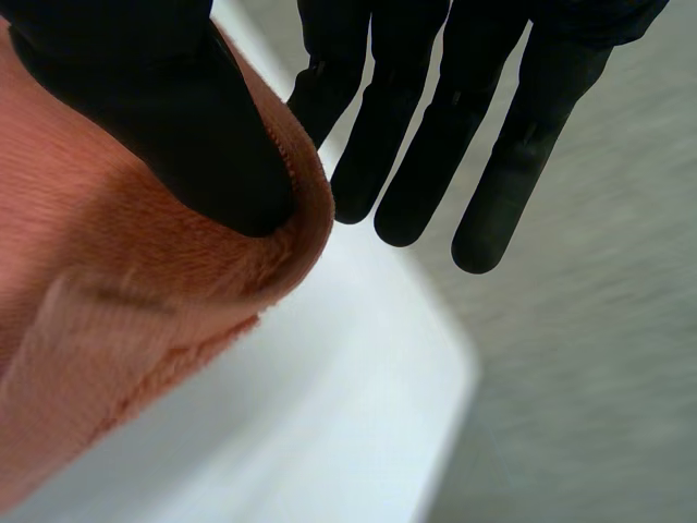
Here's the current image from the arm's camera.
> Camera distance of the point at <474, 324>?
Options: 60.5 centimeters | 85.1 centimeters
60.5 centimeters
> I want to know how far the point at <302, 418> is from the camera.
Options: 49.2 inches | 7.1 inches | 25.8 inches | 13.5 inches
13.5 inches
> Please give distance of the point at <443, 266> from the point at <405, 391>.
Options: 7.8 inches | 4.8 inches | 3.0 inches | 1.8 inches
7.8 inches
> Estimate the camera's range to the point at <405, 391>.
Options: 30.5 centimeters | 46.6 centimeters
46.6 centimeters
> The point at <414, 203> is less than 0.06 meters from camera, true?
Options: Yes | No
No
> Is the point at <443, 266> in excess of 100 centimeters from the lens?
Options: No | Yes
No
